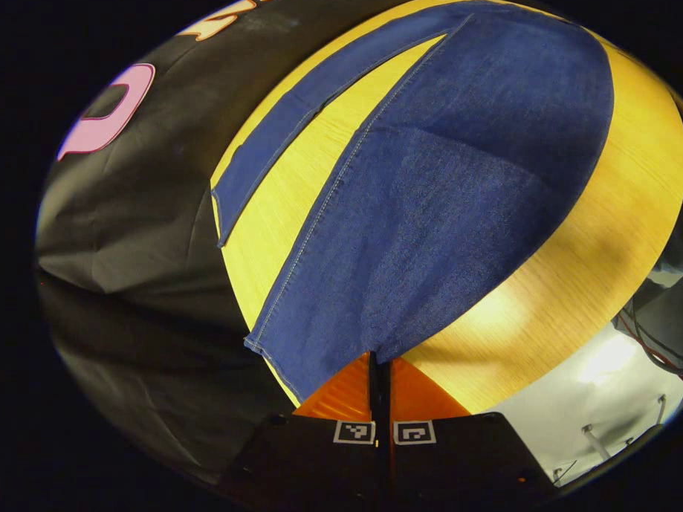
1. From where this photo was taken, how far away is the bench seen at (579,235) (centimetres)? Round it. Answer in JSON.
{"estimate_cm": 9}
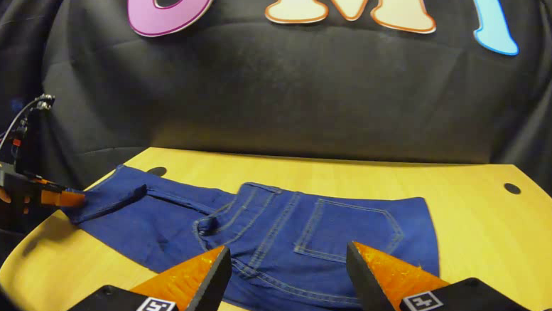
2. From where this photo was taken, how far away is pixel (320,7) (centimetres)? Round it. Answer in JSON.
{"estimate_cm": 34}
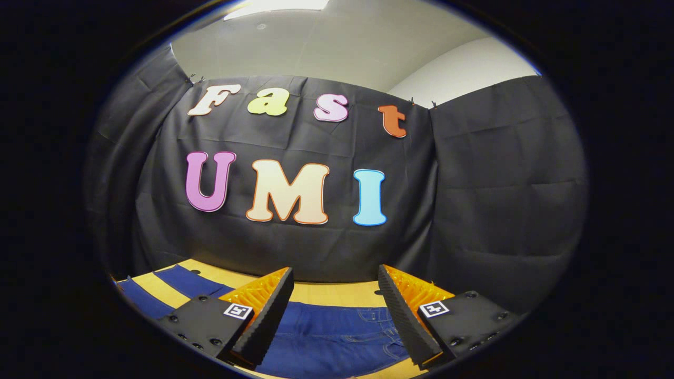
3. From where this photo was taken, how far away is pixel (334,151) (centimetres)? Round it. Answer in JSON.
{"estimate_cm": 81}
